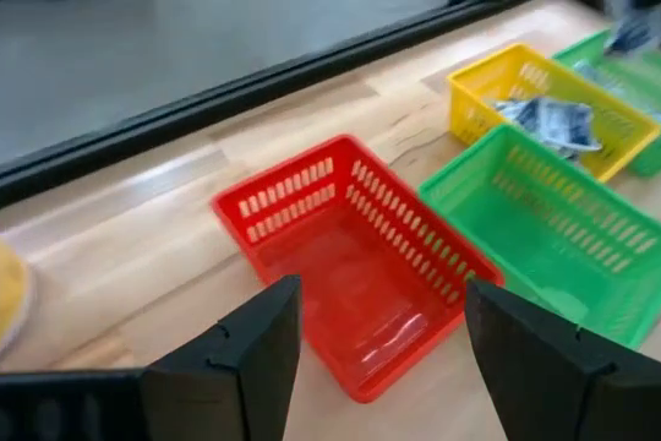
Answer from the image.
hand lateral shift for the red bin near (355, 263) (centimeters; use signs: + is right): -0.9
axial distance tip to the red bin (centimeters): 19.3
